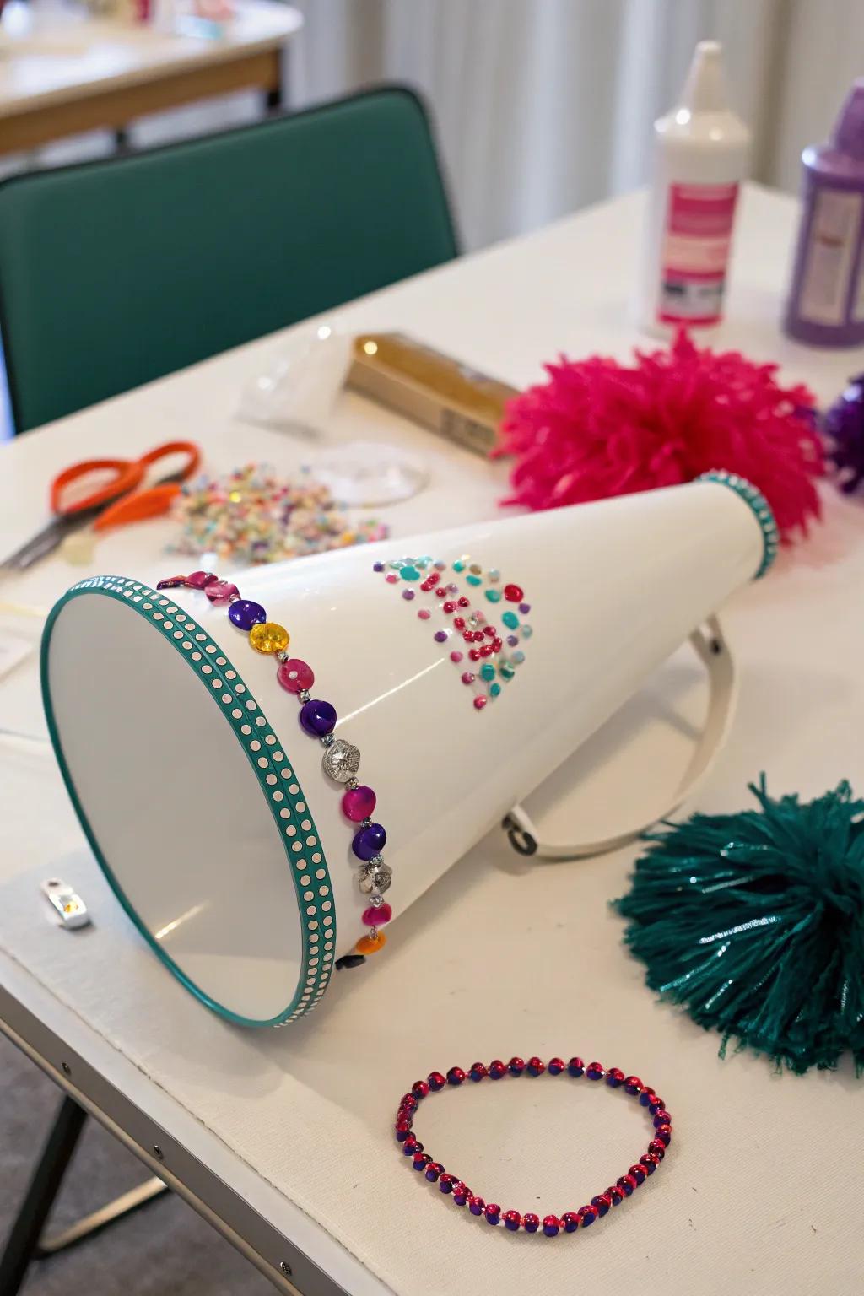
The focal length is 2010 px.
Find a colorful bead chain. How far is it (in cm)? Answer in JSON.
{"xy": [332, 758], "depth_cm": 69.2}
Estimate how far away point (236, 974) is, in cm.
74.0
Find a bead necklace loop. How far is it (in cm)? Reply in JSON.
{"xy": [535, 1068], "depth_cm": 72.6}
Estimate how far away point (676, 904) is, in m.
0.772
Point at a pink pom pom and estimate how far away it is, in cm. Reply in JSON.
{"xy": [662, 430], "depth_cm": 95.1}
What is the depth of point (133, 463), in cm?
101.5
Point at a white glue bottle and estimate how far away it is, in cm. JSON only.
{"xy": [693, 201], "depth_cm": 110.3}
